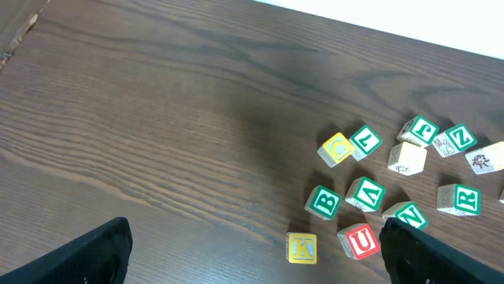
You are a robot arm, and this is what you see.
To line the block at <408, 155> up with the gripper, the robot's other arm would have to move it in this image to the left.
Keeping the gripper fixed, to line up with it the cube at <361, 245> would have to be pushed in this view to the left.
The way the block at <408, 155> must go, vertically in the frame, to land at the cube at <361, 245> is down.
